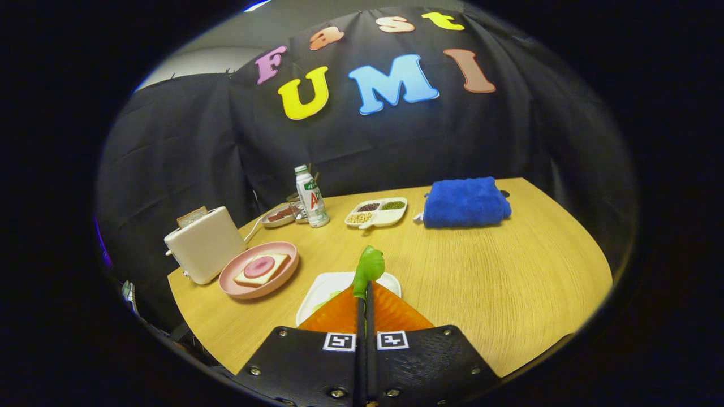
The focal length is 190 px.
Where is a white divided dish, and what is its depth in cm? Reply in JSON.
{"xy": [390, 217], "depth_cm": 45.8}
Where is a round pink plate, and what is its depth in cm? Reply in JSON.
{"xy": [237, 289], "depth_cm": 27.9}
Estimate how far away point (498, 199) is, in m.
0.312
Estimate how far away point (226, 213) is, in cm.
40.5
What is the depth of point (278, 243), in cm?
41.3
